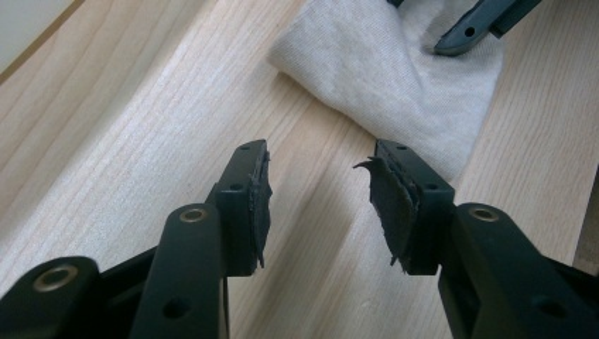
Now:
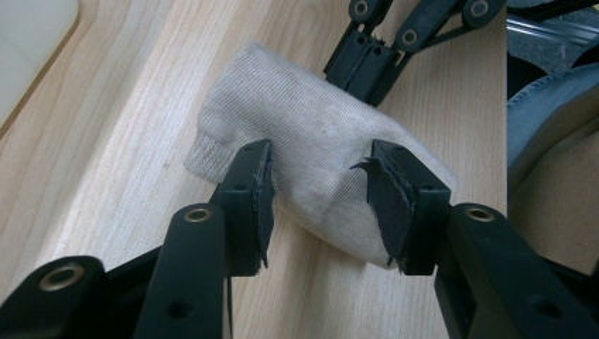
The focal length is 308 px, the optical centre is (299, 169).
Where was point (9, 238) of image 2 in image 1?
[122, 51]
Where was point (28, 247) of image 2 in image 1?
[139, 65]
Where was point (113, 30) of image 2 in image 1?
out of view
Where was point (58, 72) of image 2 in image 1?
out of view
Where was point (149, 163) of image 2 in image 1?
[261, 20]
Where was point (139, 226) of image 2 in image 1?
[243, 75]
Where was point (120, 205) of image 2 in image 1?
[228, 51]
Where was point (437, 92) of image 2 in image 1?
[556, 32]
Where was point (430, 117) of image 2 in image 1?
[542, 54]
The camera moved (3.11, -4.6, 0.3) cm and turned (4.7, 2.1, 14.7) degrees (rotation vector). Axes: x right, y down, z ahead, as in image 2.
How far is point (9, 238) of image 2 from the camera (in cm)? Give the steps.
Match in image 1: (122, 51)
Lens distortion: small
Corrected for the turn = (122, 51) rotated by (-4.7, -2.1, -14.7) degrees = (90, 126)
Parallax in y = 126 − 238 = -112 px
Pixels from centre = 126 − 169 = -43 px
Depth = (focal length × move down − pixels from centre × move ahead) / parallax = (308 × (-4.6) − (-43) × 0.3) / (-112) = (-1416.8 − (-12.9)) / (-112) = -1403.9 / (-112) = 12.5 cm
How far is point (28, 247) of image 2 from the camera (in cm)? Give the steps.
Match in image 1: (139, 65)
Lens distortion: small
Corrected for the turn = (139, 65) rotated by (-4.7, -2.1, -14.7) degrees = (109, 135)
Parallax in y = 135 − 247 = -112 px
Pixels from centre = 135 − 169 = -34 px
Depth = (focal length × move down − pixels from centre × move ahead) / parallax = (308 × (-4.6) − (-34) × 0.3) / (-112) = (-1416.8 − (-10.2)) / (-112) = -1406.6 / (-112) = 12.6 cm
